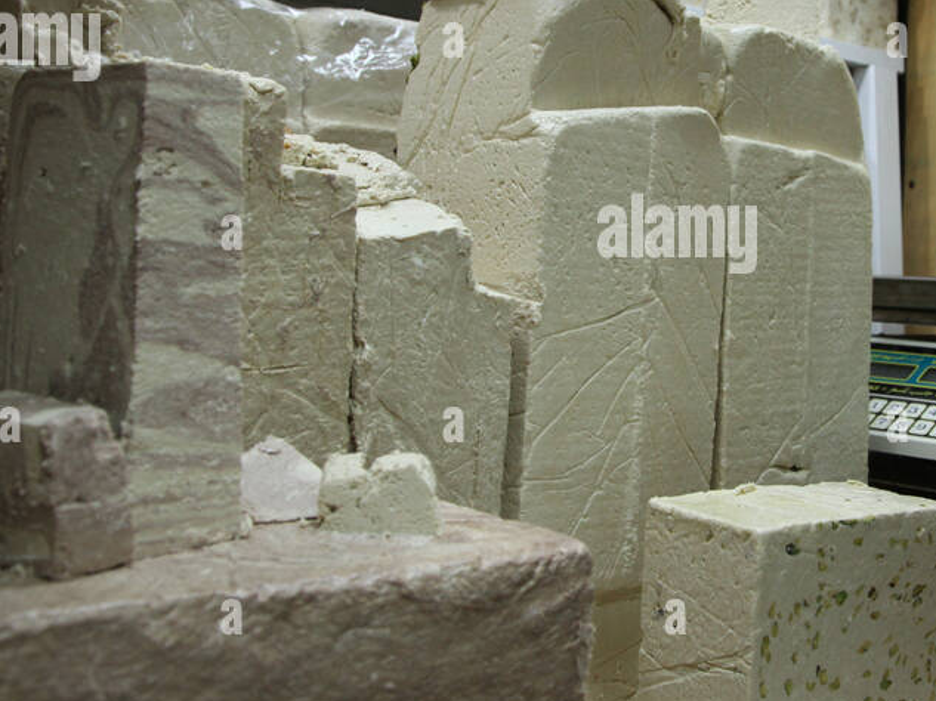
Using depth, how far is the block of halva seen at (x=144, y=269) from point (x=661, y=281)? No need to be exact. 419 mm
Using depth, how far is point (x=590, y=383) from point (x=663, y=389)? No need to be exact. 59 mm
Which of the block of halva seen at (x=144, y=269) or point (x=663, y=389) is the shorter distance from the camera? The block of halva seen at (x=144, y=269), by the look of it.
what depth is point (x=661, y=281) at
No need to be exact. Estimated at 1126 mm.
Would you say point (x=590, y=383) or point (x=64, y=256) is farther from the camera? Point (x=590, y=383), it's more distant.
